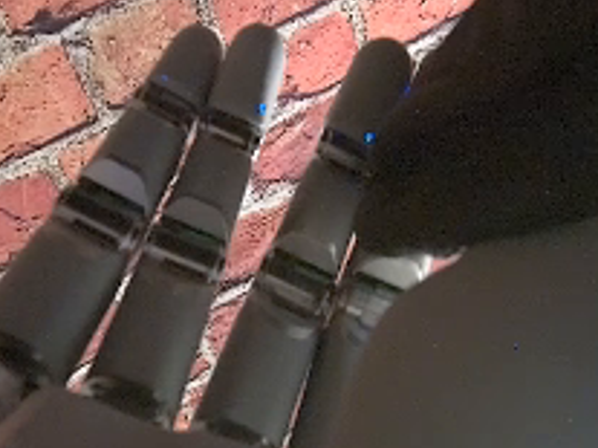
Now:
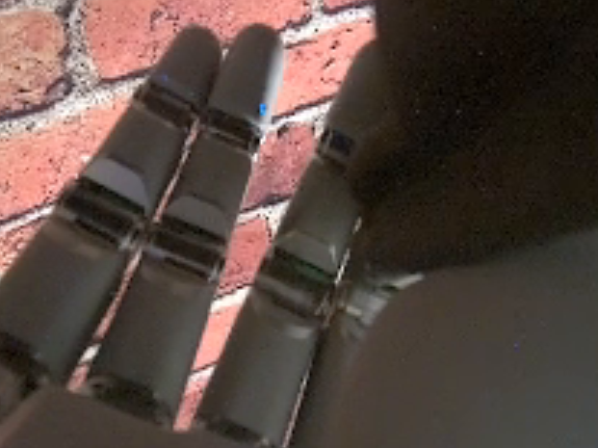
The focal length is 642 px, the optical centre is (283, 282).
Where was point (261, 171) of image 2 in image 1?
hidden
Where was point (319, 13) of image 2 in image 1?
out of view
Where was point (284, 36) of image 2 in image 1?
out of view
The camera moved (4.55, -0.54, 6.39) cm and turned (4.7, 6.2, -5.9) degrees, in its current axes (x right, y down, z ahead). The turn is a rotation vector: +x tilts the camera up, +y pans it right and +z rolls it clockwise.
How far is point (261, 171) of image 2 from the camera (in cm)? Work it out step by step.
In image 1: hidden, so can't triangulate
Depth ~ 56.5 cm
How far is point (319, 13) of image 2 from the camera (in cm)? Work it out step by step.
In image 1: out of view, so can't triangulate
Depth ~ 51.8 cm
